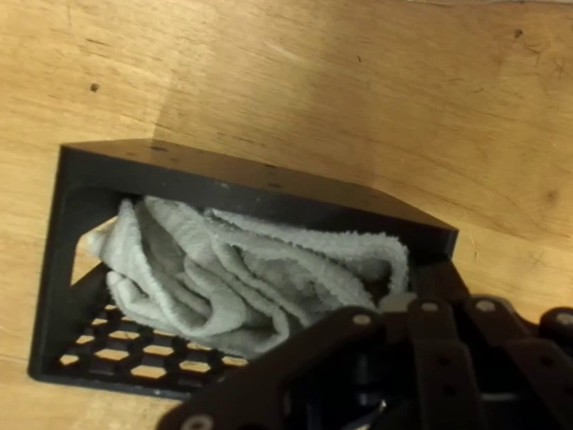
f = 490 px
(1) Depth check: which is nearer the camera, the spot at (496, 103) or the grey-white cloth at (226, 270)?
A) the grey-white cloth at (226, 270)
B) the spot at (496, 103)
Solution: A) the grey-white cloth at (226, 270)
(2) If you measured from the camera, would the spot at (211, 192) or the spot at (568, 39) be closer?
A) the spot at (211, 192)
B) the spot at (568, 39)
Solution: A) the spot at (211, 192)
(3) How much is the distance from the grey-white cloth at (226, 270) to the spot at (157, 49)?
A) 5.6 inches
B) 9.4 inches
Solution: A) 5.6 inches
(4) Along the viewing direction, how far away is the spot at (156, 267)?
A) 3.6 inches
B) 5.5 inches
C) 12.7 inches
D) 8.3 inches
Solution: D) 8.3 inches
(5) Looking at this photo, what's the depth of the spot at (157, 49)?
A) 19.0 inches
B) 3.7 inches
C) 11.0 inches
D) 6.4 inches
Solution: C) 11.0 inches
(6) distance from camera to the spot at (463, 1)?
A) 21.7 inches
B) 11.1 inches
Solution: B) 11.1 inches
